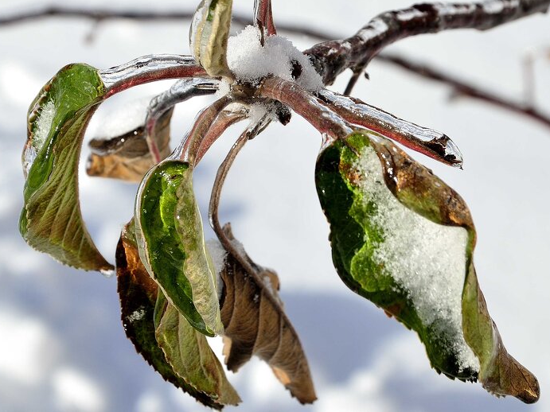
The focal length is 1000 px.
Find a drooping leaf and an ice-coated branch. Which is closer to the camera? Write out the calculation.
Drooping leaf: at (415, 258), depth ~ 18.5 cm
Ice-coated branch: at (455, 13), depth ~ 22.8 cm
Depths: 18.5 < 22.8
Answer: drooping leaf
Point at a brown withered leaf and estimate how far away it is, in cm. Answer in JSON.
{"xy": [260, 321], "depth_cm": 23.2}
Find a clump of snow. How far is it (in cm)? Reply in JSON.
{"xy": [420, 259], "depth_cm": 18.5}
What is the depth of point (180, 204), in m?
0.186
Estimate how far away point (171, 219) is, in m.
0.187
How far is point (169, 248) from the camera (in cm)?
18.9
